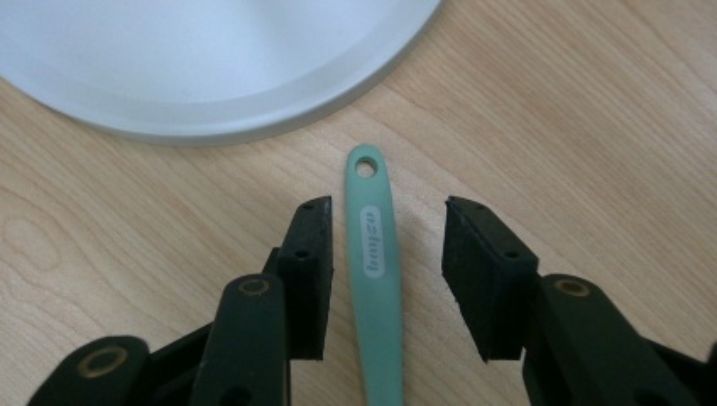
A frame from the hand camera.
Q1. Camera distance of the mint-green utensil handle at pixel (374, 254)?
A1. 130 mm

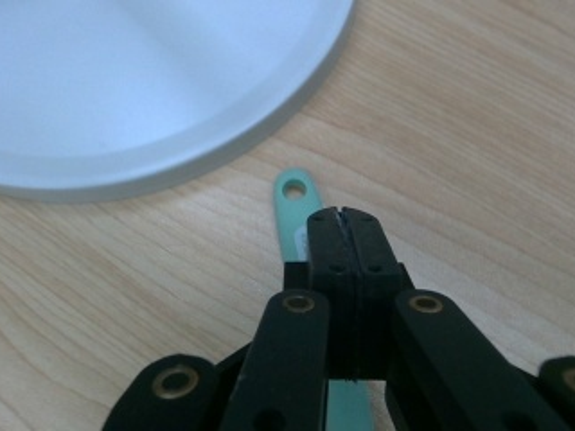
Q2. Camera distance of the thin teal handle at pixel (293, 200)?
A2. 136 mm

